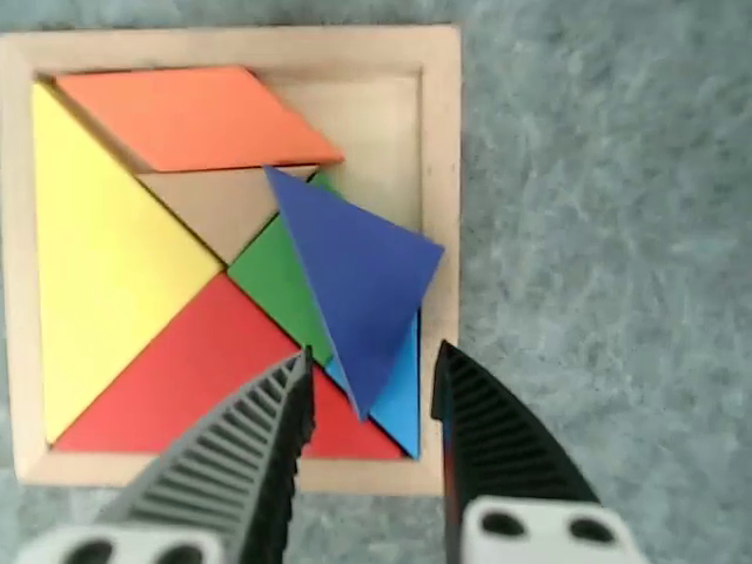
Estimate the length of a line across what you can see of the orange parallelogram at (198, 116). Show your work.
Actual span ≈ 2.6 cm
Opposite edges: (197, 68), (201, 170)
Span in pixels = √((201 − 197)² + (170 − 68)²) = 102 px
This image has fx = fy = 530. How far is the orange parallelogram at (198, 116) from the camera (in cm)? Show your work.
Depth = focal length × actual span / span in pixels = 530 × 2.6 / 102 = 13.5 cm
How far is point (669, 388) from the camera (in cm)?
14.5
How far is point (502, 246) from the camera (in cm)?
14.4
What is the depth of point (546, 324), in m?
0.15
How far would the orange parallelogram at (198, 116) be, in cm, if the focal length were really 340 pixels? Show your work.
Depth = focal length × actual span / span in pixels = 340 × 2.6 / 102 = 8.7 cm
